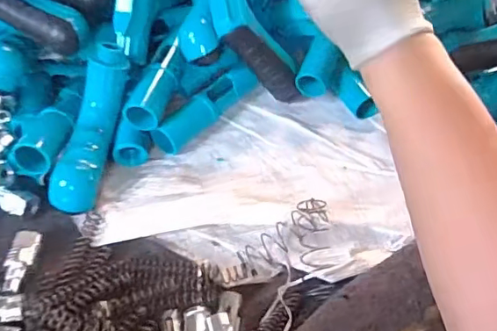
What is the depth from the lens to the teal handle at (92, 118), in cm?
46.0
